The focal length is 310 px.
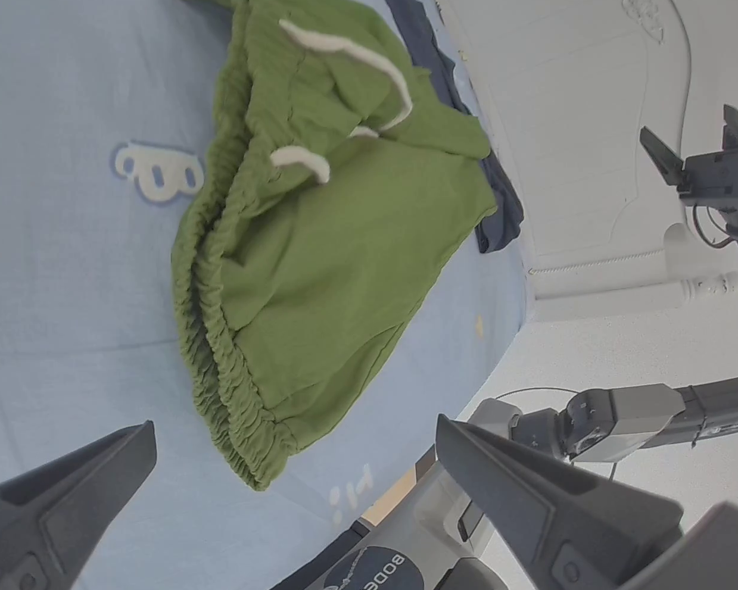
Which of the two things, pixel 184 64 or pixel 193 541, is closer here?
pixel 193 541

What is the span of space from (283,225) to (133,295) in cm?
8.1

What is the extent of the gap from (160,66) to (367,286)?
201mm

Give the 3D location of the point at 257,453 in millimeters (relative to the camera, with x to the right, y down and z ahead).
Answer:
(-49, 76, 130)

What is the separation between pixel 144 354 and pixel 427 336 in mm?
276

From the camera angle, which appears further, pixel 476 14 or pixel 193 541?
pixel 476 14

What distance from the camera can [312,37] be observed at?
0.12 m

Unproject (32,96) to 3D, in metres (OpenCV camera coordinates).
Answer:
(-0.154, -0.095, 0.072)

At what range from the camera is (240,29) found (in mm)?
104

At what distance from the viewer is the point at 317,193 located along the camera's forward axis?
0.553ft

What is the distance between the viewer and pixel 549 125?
0.72 meters

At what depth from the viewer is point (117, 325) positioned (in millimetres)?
109

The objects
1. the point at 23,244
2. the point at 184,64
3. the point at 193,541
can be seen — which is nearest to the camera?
the point at 23,244

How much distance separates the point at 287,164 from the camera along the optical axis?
124 millimetres

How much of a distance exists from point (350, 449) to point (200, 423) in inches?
4.91

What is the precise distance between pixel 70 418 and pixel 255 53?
0.587ft

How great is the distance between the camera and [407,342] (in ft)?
0.99

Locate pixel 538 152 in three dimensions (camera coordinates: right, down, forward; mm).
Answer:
(467, -366, 753)

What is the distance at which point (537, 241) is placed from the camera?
2.647 ft

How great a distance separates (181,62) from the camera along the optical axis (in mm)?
139

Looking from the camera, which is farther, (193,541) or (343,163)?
(343,163)

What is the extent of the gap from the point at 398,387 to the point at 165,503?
0.694ft

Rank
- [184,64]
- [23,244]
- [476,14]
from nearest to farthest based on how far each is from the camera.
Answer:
[23,244]
[184,64]
[476,14]
